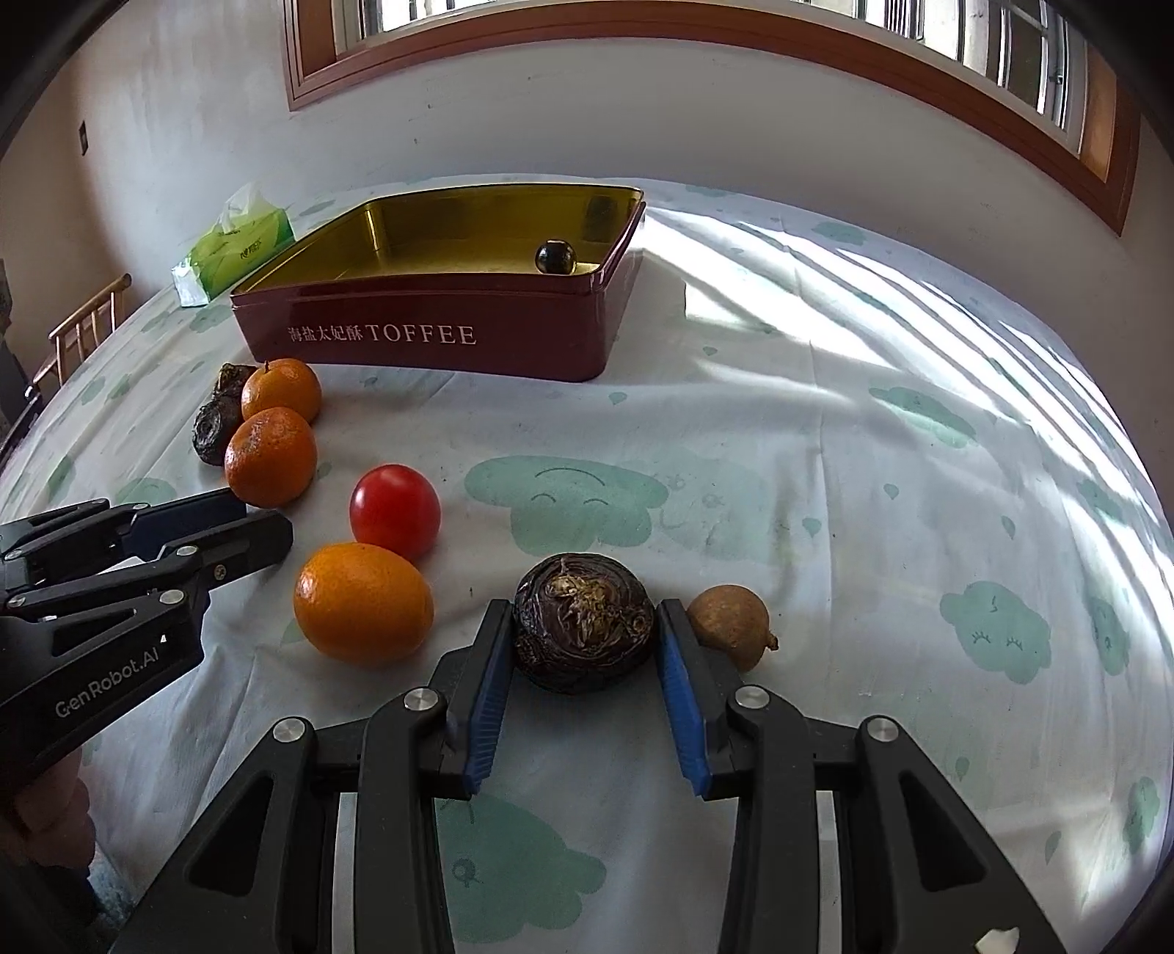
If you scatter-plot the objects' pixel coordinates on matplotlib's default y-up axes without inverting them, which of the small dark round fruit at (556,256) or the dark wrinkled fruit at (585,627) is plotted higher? the dark wrinkled fruit
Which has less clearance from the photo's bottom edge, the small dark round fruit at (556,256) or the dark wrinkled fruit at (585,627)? the dark wrinkled fruit
